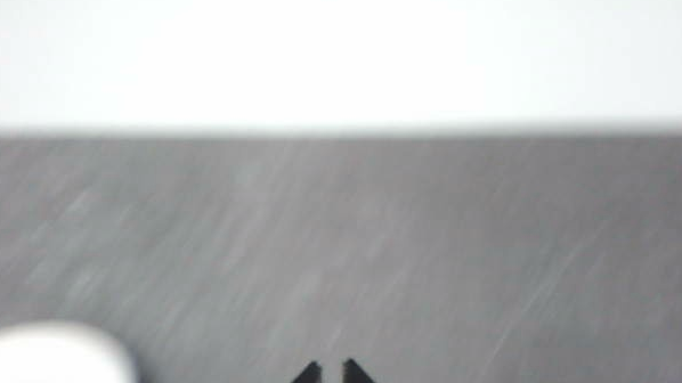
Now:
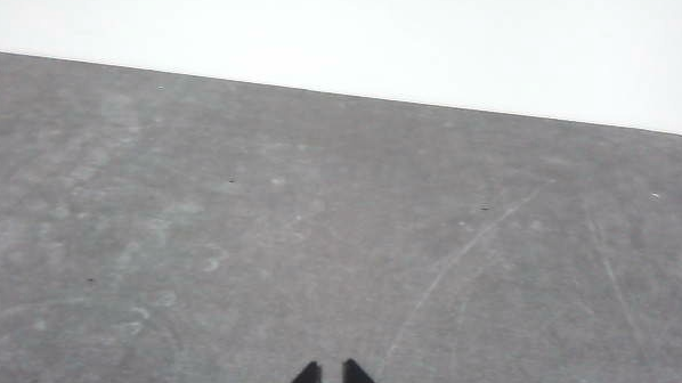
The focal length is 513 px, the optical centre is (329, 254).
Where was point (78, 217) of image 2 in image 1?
[237, 303]
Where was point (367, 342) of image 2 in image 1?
out of view
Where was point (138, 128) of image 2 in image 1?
[262, 207]
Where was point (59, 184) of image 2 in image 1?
[218, 273]
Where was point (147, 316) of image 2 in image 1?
out of view
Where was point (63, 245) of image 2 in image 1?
[232, 330]
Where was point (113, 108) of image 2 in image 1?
[240, 189]
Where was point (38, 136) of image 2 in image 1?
[194, 227]
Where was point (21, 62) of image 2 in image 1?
[163, 147]
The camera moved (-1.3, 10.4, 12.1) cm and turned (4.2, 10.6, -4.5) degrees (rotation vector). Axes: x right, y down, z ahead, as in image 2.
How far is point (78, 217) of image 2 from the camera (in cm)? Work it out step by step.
Match in image 1: (237, 303)
Lens distortion: small
With the camera's turn undone = (237, 303) rotated by (-4.2, -10.6, 4.5) degrees = (128, 333)
Disparity in y = 333 − 217 = 116 px
Pixels from centre = 333 − 254 = 79 px
Depth = (focal length × move down − pixels from centre × move ahead) / disparity = (513 × 10.4 − 79 × 12.1) / 116 = (5335.2 − 955.9) / 116 = 4379.3 / 116 = 37.8 cm
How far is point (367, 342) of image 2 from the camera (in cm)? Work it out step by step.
Match in image 1: out of view, so can't triangulate
Depth ≈ 30.2 cm
